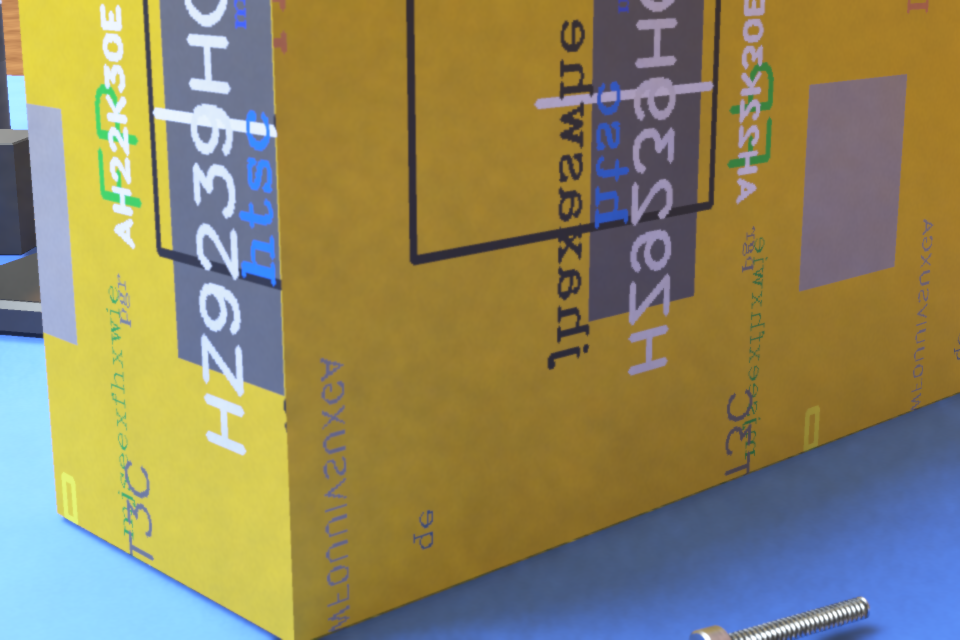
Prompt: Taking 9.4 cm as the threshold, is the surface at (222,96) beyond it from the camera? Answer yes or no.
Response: Yes

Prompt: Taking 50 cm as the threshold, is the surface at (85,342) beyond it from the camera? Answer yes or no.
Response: No

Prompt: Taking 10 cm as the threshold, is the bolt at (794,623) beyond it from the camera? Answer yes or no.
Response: Yes

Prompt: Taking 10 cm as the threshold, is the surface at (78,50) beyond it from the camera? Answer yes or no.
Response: Yes

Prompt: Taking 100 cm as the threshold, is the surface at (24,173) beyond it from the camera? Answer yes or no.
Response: No

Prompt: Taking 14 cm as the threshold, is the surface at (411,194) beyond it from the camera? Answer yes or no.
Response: Yes

